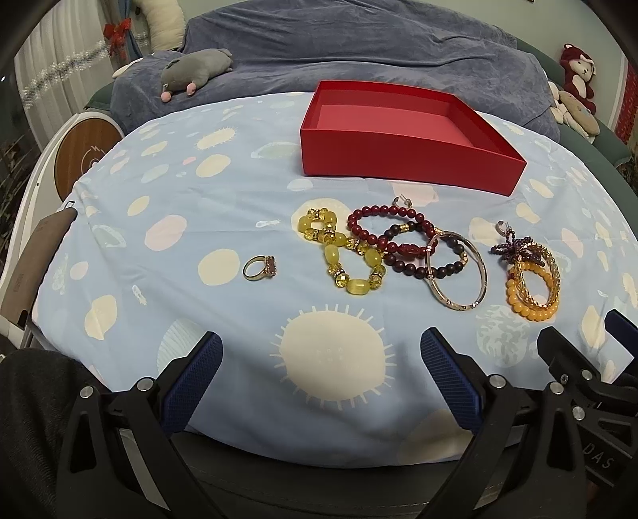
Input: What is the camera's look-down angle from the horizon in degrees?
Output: 53
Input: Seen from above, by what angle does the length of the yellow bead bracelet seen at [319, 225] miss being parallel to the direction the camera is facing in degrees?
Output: 35
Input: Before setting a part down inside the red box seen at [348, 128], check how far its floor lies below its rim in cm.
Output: 4.7
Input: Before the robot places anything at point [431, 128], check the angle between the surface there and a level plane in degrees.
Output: 1
